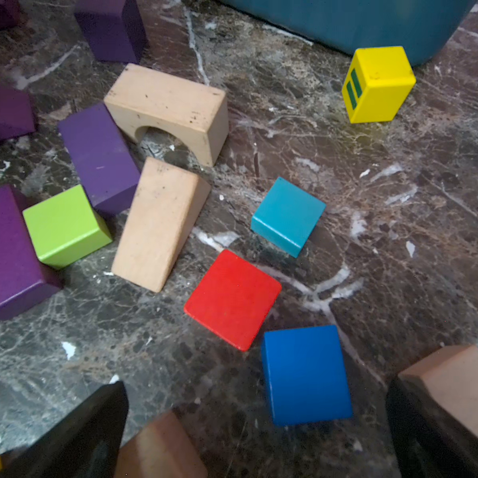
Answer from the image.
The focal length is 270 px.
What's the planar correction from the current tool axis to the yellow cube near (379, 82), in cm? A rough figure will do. You'd move 7 centimetres to the right and 10 centimetres up.
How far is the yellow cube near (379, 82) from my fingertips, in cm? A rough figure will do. Close to 17 centimetres.
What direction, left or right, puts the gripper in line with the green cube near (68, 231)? The green cube near (68, 231)? left.
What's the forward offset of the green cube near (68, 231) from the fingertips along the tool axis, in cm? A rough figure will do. 6 centimetres more.
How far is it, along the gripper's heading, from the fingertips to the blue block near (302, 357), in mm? Roughly 11 millimetres.
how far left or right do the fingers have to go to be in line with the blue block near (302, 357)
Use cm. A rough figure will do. About 2 centimetres to the right.
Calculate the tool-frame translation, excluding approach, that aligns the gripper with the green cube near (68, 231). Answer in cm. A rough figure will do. The alignment correction needed for the green cube near (68, 231) in gripper coordinates is 9 centimetres to the left and 3 centimetres up.
